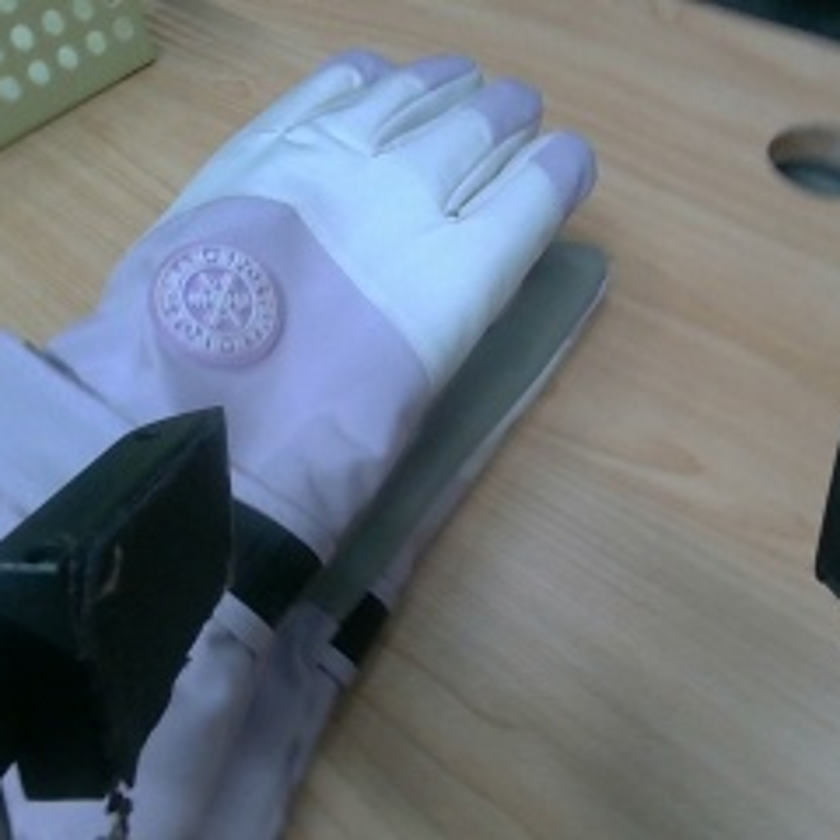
Suppose the round embossed seal gets bumped rightward in the photo. Does that move it toward the centre?
(1) yes
(2) no
(1)
In standard image coordinates, is the x value of the round embossed seal greater than half the image width?
(1) yes
(2) no
(2)
